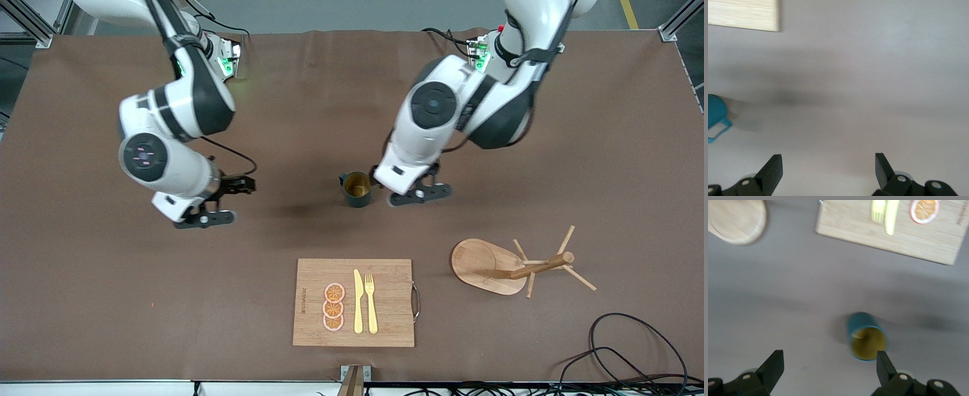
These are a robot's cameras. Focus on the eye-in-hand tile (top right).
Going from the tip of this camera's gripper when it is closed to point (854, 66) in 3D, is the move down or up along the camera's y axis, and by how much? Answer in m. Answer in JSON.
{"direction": "up", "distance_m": 0.132}

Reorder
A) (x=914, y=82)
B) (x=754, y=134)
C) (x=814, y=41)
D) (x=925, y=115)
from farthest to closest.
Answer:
(x=754, y=134)
(x=925, y=115)
(x=914, y=82)
(x=814, y=41)

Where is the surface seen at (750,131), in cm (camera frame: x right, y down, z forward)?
(-23.9, 8.7, 42.0)

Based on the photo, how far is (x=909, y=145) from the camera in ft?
1.383

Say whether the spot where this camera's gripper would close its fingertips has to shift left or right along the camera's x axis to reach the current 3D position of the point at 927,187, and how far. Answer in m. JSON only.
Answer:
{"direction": "right", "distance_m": 0.064}

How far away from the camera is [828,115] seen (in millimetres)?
398

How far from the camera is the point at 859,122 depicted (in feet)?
1.319

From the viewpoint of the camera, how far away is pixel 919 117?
0.394 m

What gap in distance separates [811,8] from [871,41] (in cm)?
14.1

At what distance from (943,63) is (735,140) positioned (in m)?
0.558

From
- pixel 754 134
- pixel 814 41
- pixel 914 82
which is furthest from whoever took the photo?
pixel 754 134

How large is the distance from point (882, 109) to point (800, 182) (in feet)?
1.080

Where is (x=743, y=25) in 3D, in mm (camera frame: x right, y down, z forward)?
(-199, -151, 323)

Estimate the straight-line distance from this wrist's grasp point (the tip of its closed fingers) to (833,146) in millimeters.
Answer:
274

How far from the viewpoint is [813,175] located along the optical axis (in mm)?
463

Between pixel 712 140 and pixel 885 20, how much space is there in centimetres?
47.6

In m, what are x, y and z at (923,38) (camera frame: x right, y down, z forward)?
(0.178, -0.129, 0.333)

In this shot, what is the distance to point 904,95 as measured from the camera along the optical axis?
376 millimetres

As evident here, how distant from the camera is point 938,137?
412 millimetres

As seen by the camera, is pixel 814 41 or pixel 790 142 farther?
pixel 790 142

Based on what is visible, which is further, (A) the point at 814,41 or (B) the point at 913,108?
(B) the point at 913,108

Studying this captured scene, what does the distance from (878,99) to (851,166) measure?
0.696ft

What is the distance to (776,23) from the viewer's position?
323 millimetres

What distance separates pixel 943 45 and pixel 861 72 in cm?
18.4

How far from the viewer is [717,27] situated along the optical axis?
0.332 meters

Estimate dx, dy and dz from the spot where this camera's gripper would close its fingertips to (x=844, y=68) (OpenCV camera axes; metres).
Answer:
(0.023, -0.128, 0.195)

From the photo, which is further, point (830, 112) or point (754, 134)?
point (754, 134)
